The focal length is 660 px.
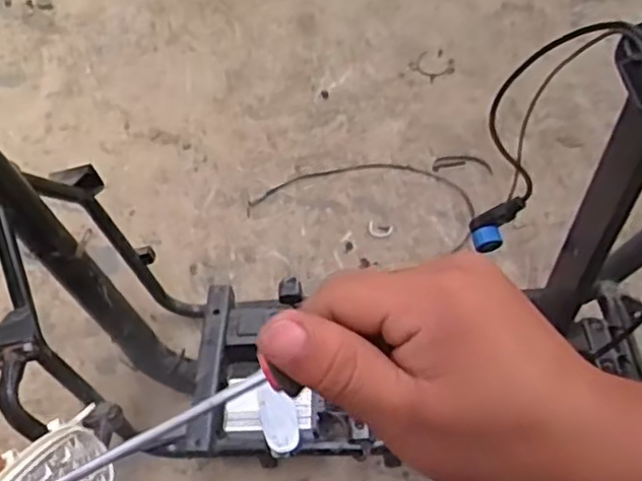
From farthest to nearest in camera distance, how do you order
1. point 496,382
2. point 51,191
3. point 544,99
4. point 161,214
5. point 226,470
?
point 544,99 > point 161,214 > point 226,470 > point 51,191 > point 496,382

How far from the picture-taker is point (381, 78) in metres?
1.23

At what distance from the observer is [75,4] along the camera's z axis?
125.9 cm

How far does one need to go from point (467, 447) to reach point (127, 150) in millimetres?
938

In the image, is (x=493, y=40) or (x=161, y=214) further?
(x=493, y=40)

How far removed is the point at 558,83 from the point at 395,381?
1.18 metres

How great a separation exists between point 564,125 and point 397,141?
31.9 cm

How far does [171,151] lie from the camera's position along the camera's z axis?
1067mm

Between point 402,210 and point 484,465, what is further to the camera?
point 402,210

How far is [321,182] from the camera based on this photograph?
107.6 centimetres

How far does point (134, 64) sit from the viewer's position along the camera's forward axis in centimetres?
118.4

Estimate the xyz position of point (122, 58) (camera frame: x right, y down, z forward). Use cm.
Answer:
(-36.5, -32.9, 119.0)

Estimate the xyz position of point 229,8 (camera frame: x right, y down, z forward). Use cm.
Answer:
(-18.3, -44.2, 128.5)

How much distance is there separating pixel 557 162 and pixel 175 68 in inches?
26.68

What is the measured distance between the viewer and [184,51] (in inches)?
47.76

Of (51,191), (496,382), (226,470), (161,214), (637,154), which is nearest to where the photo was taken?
(496,382)

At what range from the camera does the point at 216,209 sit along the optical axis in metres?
1.01

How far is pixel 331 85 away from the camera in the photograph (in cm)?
119.6

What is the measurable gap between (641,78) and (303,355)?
0.40 meters

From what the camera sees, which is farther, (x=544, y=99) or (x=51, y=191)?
(x=544, y=99)

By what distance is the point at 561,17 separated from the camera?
137.1 cm

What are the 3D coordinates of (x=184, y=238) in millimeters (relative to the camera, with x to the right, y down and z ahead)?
(-208, -1, 975)

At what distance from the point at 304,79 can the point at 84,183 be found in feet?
1.90
